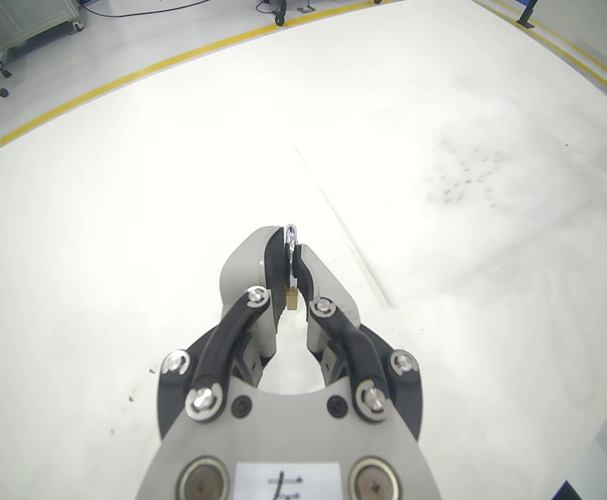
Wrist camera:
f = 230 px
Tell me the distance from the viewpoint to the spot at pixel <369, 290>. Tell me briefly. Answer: The distance from the camera to the spot at pixel <369, 290> is 18.8 cm.
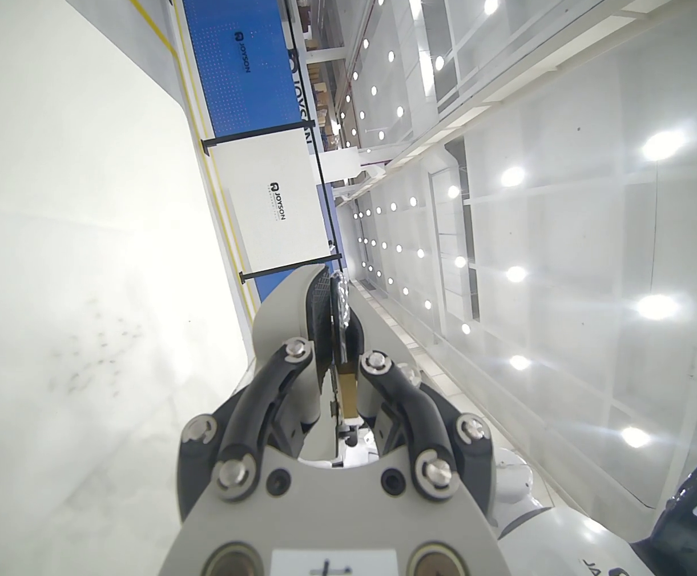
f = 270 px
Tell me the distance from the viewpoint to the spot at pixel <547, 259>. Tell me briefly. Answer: The distance from the camera to the spot at pixel <547, 259> is 386.4 cm.
